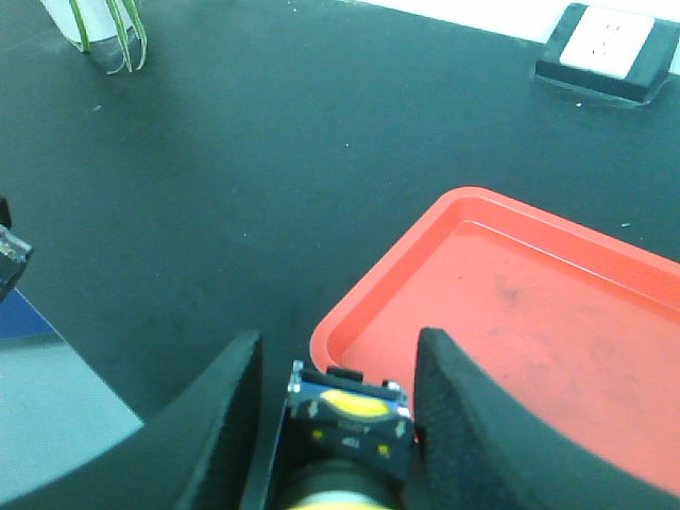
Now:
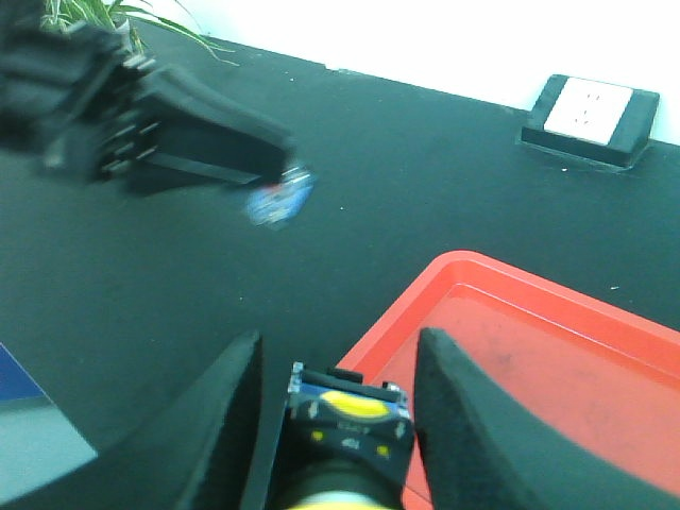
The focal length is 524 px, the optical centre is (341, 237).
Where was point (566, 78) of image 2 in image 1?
[585, 7]
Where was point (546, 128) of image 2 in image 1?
[562, 60]
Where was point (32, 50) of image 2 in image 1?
moved
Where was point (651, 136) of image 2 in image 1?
[671, 69]
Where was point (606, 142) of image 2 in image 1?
[623, 76]
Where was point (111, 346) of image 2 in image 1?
[115, 281]
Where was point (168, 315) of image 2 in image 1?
[172, 251]
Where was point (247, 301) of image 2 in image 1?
[251, 238]
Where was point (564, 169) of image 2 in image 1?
[579, 104]
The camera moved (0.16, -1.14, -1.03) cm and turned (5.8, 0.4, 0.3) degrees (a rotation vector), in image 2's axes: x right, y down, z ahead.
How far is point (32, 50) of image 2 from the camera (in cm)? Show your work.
Match in image 1: it moved, so can't triangulate
Depth ~ 21.5 cm
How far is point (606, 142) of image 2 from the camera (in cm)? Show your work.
Match in image 1: (623, 76)
Lens distortion: small
Without the rotation = (623, 76) rotated by (-5.8, -0.4, -0.3) degrees = (611, 132)
Disparity in y = 132 - 142 = -10 px
Pixels from centre = 132 - 237 = -105 px
Depth = (focal length * move down - pixels from centre * move ahead) / disparity = (524 * (-1.14) - (-105) * (-1.03)) / (-10) = (-597.36 - 108.15) / (-10) = -705.51 / (-10) = 70.6 cm
